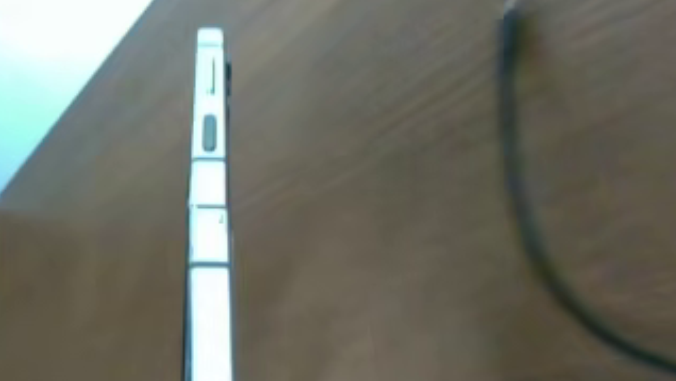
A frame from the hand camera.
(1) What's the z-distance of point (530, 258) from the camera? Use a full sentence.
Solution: Point (530, 258) has a depth from the camera of 28.8 centimetres.
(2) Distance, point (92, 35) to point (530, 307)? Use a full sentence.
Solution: In the real scene, point (92, 35) and point (530, 307) are separated by 51.8 centimetres, point to point.
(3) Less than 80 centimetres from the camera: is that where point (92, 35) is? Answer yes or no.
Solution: yes
